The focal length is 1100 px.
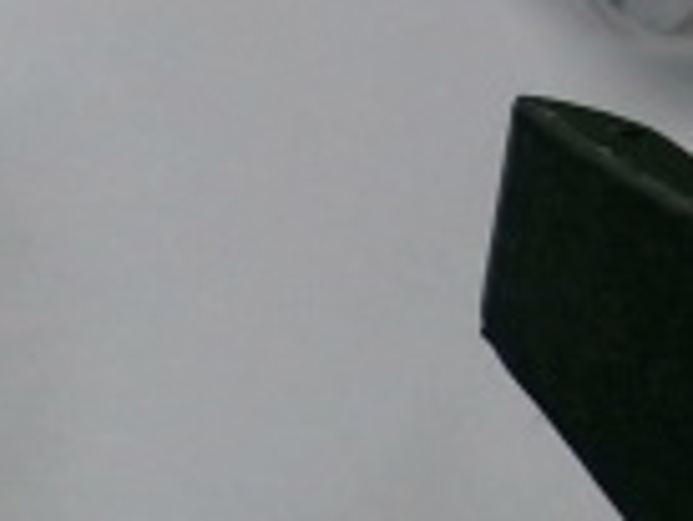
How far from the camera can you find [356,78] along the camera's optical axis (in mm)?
272

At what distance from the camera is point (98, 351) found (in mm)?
196

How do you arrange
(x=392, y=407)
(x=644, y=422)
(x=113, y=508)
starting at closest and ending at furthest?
(x=644, y=422)
(x=113, y=508)
(x=392, y=407)

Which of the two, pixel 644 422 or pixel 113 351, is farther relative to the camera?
pixel 113 351

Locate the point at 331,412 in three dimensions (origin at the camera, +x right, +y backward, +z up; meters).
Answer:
(-0.004, -0.218, -0.029)

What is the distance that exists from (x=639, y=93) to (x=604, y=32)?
22mm

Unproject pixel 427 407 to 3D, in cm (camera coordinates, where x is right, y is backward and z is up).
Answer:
(1.5, -23.2, -2.9)

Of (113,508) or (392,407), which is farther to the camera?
(392,407)

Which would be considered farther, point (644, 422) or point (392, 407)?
point (392, 407)

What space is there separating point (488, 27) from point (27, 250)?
6.28 inches

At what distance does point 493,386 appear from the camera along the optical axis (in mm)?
244

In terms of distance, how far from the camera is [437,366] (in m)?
0.239

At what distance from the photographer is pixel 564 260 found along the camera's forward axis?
0.105 metres

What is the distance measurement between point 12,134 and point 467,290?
10.6 centimetres

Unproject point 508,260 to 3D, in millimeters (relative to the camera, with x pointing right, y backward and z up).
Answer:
(15, -113, 0)

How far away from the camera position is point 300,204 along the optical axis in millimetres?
241

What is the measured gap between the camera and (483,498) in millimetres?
228

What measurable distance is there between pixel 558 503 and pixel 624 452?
0.145 metres

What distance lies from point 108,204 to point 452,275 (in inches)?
3.21

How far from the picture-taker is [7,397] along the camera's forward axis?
182 mm

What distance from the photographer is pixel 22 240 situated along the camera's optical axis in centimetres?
19.8

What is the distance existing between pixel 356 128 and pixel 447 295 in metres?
0.045

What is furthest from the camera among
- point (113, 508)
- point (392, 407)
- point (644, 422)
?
point (392, 407)
